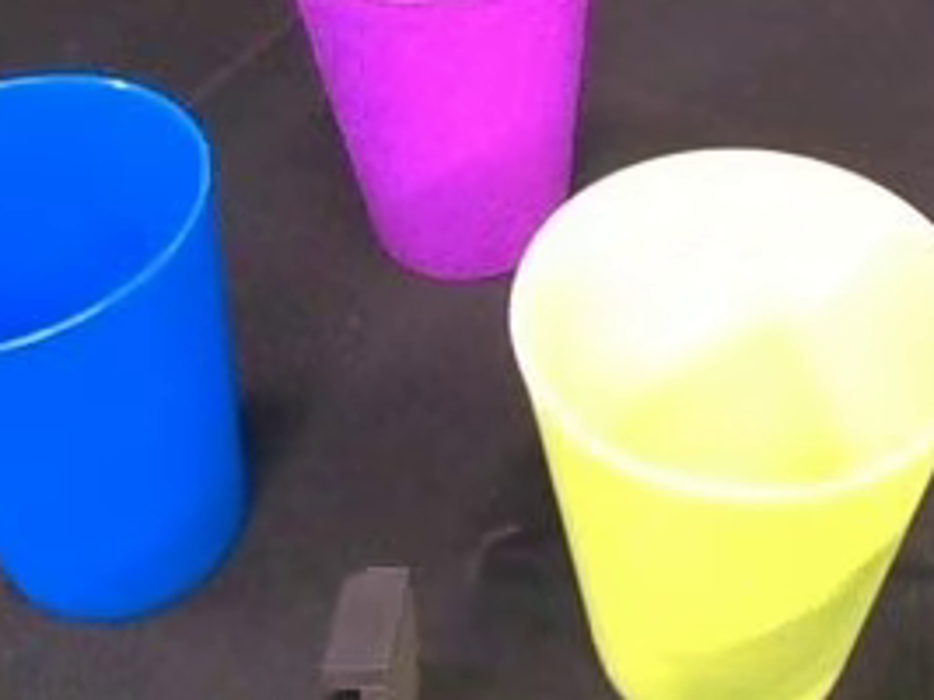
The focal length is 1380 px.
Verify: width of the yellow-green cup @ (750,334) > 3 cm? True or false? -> True
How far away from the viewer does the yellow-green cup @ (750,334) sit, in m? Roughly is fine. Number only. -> 0.23
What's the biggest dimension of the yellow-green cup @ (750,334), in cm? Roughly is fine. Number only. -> 8
